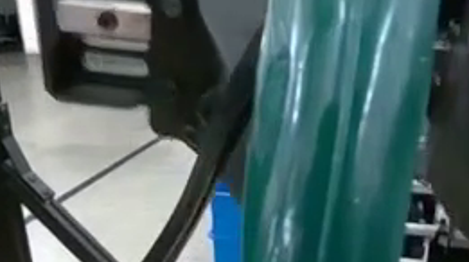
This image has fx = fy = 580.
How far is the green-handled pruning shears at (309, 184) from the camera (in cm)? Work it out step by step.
True size: about 1.8 cm
Opposite edges: (246, 176), (408, 197)
Size in the image = sqrt((408 - 246)^2 + (197 - 176)^2) = 163 px
Distance = focal length * true size / size in the image = 580 * 1.8 / 163 = 6.4 cm
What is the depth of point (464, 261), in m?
2.299
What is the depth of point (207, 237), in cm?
286.3
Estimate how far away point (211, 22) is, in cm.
13.4
